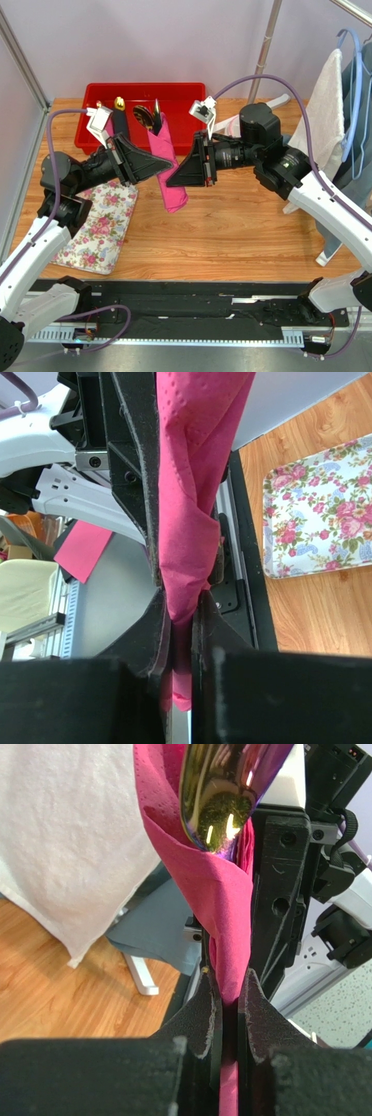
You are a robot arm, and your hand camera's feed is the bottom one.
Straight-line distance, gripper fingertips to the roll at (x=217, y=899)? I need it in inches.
Approximately 2.3 in.
